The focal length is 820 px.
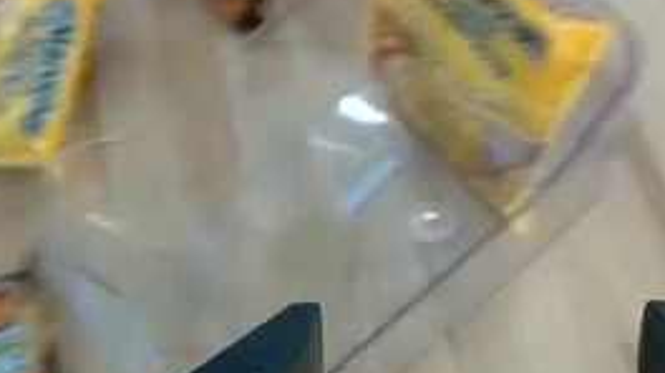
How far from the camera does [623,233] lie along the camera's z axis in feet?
1.314

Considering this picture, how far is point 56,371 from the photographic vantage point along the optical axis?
1.535ft

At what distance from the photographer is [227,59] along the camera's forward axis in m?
0.530

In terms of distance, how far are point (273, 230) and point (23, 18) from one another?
212 mm

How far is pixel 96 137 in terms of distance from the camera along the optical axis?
539mm

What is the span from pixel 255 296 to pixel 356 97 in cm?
13.0

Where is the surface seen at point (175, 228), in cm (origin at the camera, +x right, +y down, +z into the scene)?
(-9.1, 2.5, 49.3)

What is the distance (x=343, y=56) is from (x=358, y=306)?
158 millimetres

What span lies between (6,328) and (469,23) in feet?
0.986

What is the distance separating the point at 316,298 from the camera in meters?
0.444

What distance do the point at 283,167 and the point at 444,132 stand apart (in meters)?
0.109

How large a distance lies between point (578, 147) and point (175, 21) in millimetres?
284

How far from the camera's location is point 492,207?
0.428 metres

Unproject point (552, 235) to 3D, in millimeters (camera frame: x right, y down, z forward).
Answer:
(115, 25, 412)

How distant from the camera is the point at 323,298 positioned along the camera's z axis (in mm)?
443

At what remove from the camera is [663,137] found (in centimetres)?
41.3

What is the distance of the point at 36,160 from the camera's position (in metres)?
0.521

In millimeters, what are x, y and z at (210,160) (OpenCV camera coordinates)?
(-72, -16, 503)
